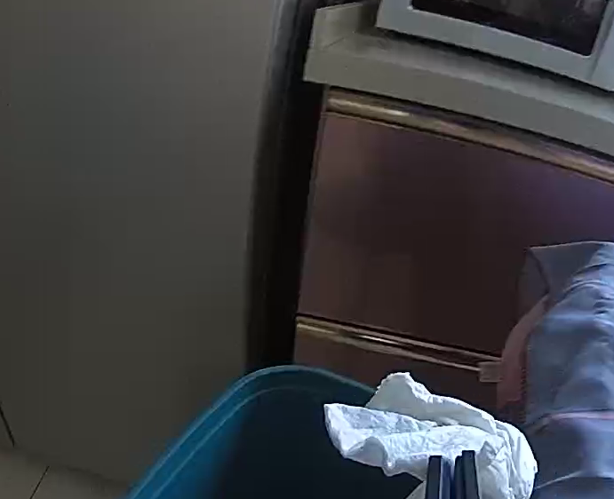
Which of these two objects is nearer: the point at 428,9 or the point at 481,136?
the point at 481,136

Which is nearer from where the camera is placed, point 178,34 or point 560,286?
point 560,286

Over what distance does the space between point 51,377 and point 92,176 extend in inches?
16.31

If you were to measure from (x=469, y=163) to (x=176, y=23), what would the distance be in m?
0.387

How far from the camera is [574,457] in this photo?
0.764 ft

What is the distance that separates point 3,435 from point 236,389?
0.996 metres

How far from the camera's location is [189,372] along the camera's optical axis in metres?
0.795

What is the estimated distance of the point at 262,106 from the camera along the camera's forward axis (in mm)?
585

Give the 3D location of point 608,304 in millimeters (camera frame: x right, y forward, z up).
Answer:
(222, 360, -37)

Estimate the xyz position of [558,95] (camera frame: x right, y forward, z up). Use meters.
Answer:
(0.321, 0.657, 0.217)

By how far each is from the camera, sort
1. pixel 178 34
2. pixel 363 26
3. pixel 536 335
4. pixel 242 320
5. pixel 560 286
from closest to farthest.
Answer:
pixel 536 335
pixel 560 286
pixel 178 34
pixel 242 320
pixel 363 26

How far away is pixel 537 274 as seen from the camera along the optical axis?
500 millimetres

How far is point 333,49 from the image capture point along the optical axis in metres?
0.640

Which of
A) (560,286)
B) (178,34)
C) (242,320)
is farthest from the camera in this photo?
(242,320)

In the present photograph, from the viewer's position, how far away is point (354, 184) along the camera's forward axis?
0.702m

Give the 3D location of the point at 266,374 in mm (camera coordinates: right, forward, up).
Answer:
(-28, 355, -81)

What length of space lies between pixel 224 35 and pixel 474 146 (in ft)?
1.058

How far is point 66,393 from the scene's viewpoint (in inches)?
35.27

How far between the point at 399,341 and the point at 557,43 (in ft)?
1.703

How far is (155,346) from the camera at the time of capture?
2.576 ft

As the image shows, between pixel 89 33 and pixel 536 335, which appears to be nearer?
pixel 536 335

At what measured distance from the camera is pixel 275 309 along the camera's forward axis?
82.9 cm

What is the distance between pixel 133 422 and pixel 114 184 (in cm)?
43.4
